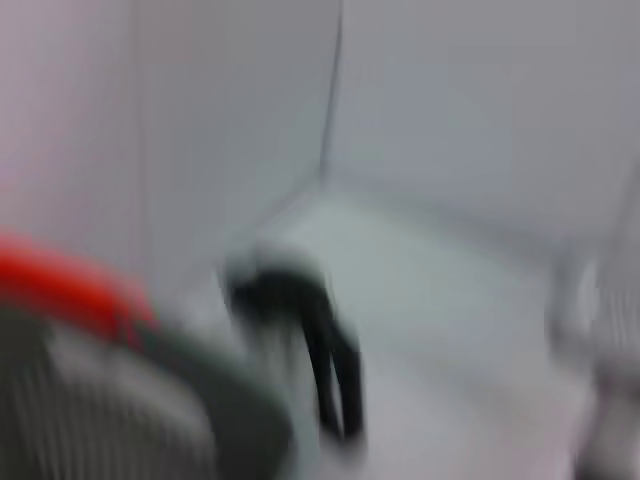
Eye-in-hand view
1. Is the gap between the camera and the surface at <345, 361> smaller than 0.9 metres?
Yes.
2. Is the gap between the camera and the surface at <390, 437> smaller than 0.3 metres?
No.
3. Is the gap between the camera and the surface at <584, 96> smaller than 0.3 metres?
No.
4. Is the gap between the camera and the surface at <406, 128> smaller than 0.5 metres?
No.
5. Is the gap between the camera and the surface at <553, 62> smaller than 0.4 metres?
No.
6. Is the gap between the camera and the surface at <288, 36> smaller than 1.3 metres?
Yes.
